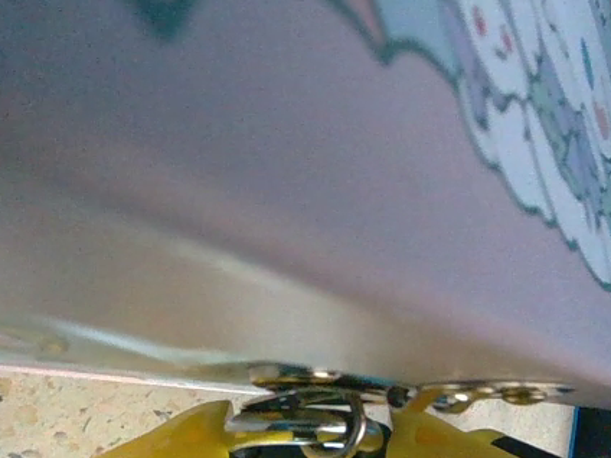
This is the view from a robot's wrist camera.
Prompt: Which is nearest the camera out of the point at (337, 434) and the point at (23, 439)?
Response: Looks like the point at (337, 434).

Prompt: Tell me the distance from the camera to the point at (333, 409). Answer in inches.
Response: Its depth is about 3.4in.

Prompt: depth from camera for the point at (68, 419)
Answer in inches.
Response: 5.2in or so.

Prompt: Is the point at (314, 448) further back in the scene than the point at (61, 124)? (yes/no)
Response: yes

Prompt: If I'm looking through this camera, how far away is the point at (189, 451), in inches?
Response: The point at (189, 451) sits about 2.9in away.

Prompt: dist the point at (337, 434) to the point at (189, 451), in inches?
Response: Straight line: 0.9in.

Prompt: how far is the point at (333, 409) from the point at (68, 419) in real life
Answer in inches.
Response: About 3.1in apart.

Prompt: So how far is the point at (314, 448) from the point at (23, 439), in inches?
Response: Estimated: 3.1in.

